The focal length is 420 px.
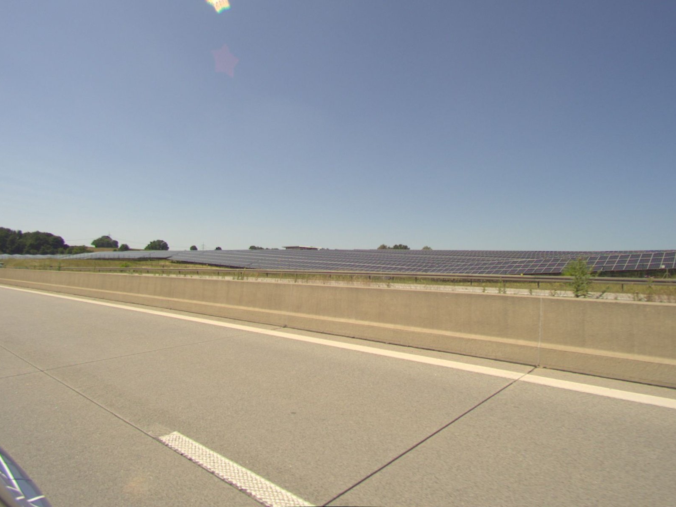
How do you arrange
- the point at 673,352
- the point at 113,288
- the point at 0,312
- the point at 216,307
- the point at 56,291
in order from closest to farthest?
the point at 673,352
the point at 216,307
the point at 0,312
the point at 113,288
the point at 56,291

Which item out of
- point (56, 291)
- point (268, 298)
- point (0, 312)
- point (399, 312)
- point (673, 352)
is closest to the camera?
point (673, 352)

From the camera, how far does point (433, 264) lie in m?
77.0

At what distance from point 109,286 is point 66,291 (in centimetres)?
427

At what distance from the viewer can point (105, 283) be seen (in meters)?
15.4

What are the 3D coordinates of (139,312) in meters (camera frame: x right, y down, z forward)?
(-5.48, 1.59, 11.61)

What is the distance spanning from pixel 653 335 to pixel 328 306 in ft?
16.4

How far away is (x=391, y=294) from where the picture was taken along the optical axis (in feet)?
23.7

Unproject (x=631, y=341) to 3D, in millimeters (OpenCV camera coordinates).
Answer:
(3456, 1000, 4976)

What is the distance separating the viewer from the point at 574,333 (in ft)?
17.6

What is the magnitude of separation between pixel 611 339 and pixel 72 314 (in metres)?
12.3

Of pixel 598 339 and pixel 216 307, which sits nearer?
pixel 598 339

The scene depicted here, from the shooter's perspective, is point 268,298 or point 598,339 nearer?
point 598,339

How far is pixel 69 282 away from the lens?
1792cm

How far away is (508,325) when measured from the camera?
19.3 feet

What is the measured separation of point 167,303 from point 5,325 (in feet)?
12.3

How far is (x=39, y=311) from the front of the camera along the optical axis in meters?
12.2

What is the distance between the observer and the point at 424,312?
22.1 feet

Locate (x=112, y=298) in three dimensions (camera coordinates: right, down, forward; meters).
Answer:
(-7.88, 1.54, 14.69)

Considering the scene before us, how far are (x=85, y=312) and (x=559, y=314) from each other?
1189 centimetres

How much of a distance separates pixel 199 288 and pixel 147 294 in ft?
9.58

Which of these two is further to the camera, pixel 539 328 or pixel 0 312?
pixel 0 312

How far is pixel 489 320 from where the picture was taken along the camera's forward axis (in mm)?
6050
